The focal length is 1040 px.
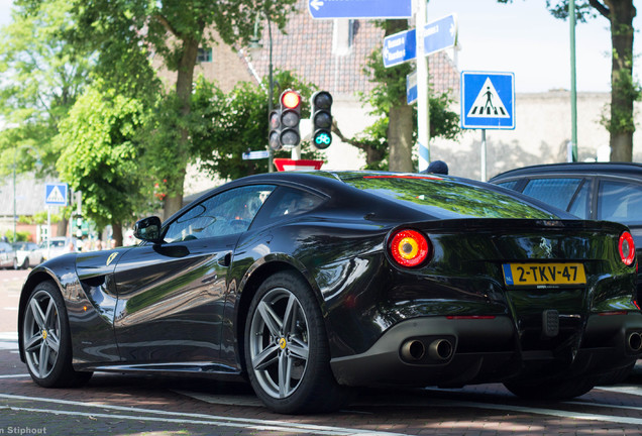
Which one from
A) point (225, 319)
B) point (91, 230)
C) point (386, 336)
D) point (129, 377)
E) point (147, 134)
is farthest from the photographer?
point (91, 230)

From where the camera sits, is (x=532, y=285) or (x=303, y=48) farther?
(x=303, y=48)

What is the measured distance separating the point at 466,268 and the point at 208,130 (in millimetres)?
37114

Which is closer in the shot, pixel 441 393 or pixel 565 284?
pixel 565 284

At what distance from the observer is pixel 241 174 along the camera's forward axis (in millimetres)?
42438

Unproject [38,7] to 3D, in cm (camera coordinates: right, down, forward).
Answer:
(-902, -673, 3316)

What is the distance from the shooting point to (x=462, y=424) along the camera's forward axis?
526 cm

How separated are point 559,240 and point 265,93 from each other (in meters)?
39.6

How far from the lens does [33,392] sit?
7.02 m

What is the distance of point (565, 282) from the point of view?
5.31m

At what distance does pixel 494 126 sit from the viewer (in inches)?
475

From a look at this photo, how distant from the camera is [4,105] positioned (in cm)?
5922

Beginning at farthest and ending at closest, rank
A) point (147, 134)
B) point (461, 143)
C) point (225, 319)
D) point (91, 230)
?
point (91, 230)
point (461, 143)
point (147, 134)
point (225, 319)

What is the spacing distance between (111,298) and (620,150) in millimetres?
17529

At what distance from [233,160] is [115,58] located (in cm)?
1107

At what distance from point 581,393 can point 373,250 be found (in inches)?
76.8

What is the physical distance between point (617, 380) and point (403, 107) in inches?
581

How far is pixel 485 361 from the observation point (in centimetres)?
510

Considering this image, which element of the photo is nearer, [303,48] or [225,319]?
[225,319]

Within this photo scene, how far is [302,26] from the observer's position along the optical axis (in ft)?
184

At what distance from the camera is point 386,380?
5125mm

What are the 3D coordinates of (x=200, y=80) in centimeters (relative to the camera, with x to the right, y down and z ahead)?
(-501, -572, 4306)

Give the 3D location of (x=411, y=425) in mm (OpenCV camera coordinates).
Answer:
(456, 1046, 5230)
